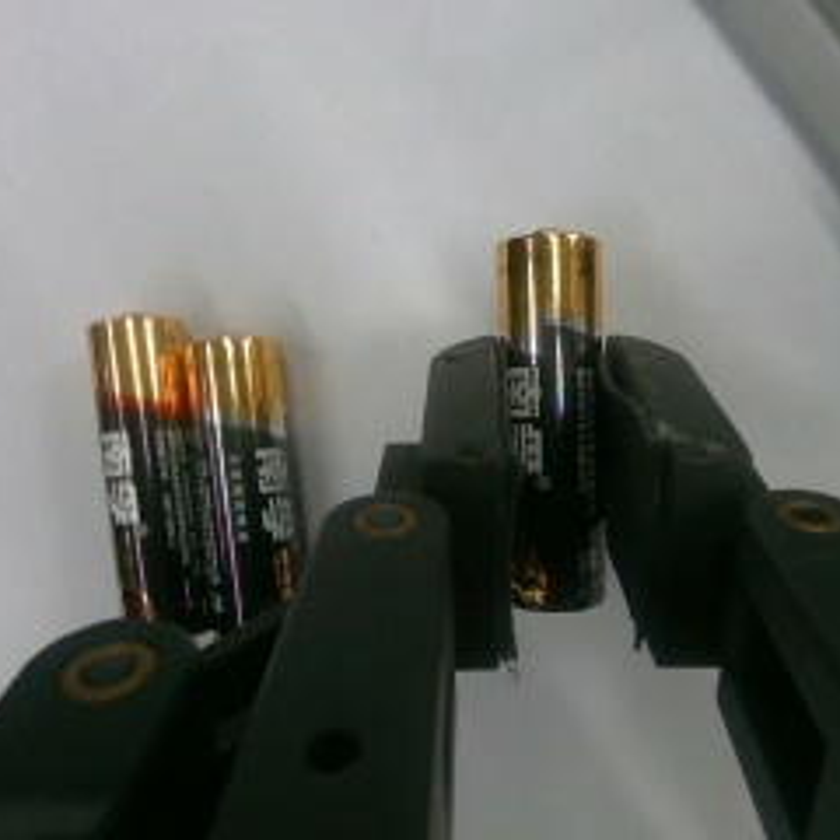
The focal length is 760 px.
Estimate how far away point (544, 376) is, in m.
0.092
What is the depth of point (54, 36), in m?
0.128
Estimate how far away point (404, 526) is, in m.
0.072
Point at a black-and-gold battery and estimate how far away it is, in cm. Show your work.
Pixel: (138, 341)
Opposite edges: (107, 476), (194, 469)
Size in pixels = sqrt((194 - 107)**2 + (476 - 469)**2) = 87 px
True size ~ 1.2 cm
Distance from the camera = focal length * true size / size in pixels = 760 * 1.2 / 87 = 10.5 cm
